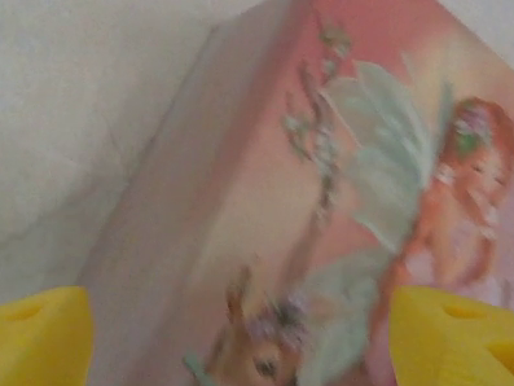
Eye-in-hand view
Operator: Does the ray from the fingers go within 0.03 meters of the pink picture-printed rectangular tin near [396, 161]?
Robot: nope
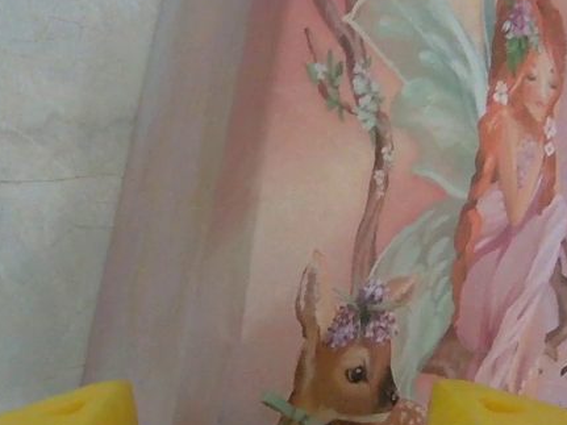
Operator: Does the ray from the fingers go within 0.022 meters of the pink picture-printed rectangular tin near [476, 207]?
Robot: nope
